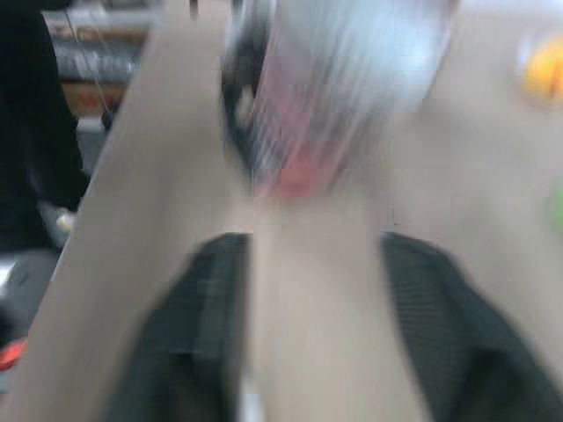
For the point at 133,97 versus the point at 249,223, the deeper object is the point at 133,97.
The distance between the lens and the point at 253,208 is 29.6 cm.
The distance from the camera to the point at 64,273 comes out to 24.7 cm.
